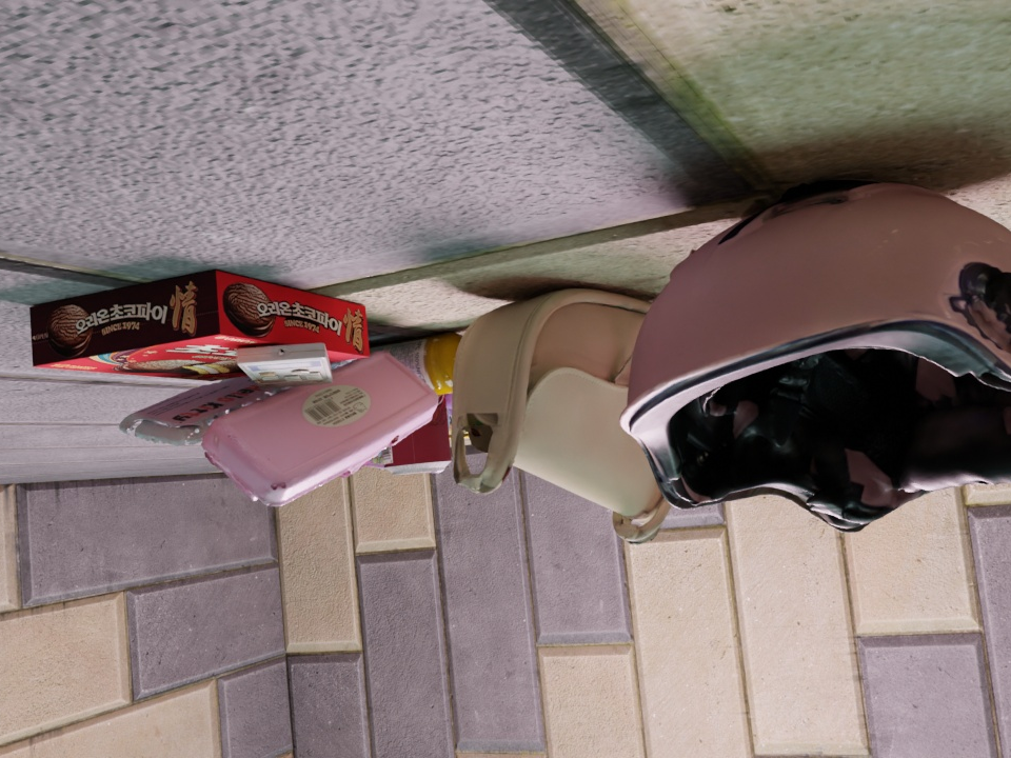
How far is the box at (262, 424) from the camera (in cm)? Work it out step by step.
Endpoints: (131, 432), (423, 379)
True size ≈ 22.3 cm
Apparent size = √((423 − 131)² + (432 − 379)²) = 297 px
Focal length ≈ 970 px
Distance = focal length × true size ÷ apparent size = 970 × 22.3 ÷ 297 = 72.8 cm
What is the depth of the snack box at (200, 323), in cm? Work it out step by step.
Endpoints: (31, 323), (367, 323)
True size ≈ 21.5 cm
Apparent size = 367 − 31 = 336 px
Distance = focal length × true size ÷ apparent size = 970 × 21.5 ÷ 336 = 62.1 cm
